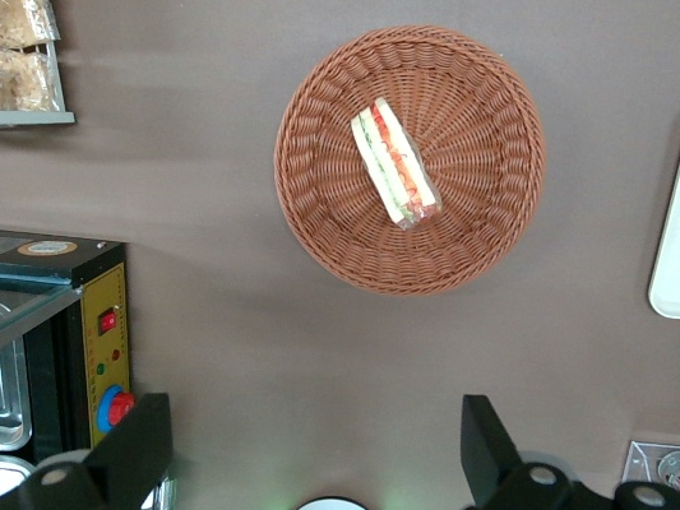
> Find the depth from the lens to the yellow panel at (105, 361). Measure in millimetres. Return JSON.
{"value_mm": 617}
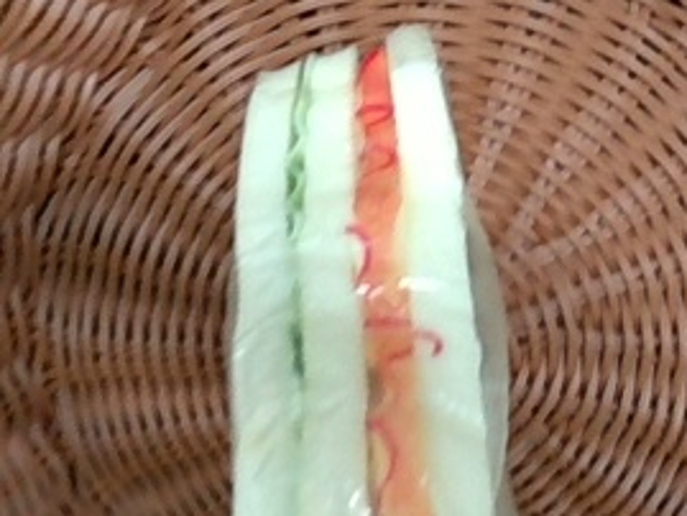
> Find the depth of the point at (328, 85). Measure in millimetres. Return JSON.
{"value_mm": 210}
